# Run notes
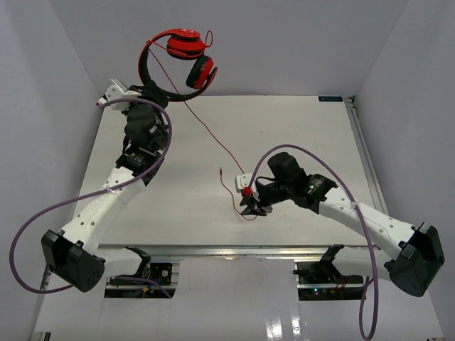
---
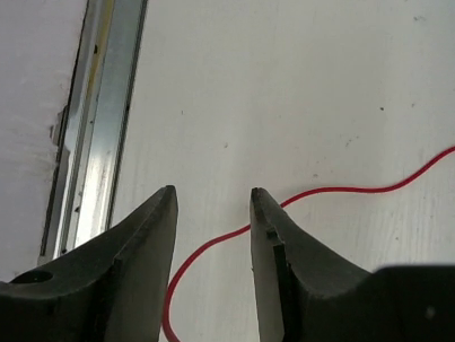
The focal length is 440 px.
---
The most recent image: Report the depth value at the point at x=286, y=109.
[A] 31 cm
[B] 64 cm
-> A
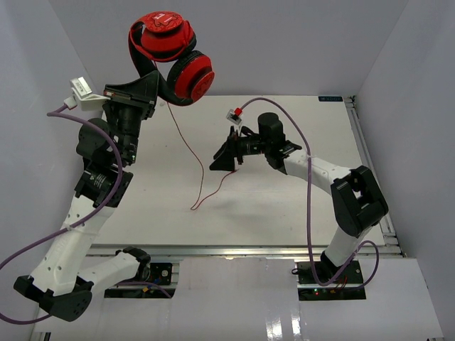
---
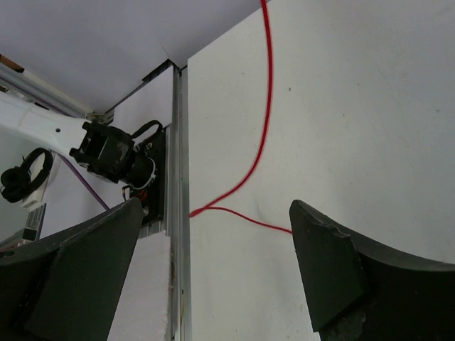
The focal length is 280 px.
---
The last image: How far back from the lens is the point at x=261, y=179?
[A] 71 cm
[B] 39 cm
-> B
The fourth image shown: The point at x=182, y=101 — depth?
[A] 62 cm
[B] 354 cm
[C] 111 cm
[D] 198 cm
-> A
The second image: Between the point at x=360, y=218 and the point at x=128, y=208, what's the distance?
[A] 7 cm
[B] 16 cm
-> B
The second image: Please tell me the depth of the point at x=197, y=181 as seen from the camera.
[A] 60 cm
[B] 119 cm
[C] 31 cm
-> C
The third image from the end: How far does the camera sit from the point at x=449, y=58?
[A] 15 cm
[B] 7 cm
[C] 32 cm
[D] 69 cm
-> C
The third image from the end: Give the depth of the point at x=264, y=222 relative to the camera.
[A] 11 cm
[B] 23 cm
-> A
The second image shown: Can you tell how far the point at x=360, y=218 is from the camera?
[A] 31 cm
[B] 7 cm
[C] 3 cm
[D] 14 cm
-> A
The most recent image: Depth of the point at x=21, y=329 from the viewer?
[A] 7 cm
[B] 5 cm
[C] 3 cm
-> A
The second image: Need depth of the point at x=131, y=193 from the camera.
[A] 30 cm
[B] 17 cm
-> A
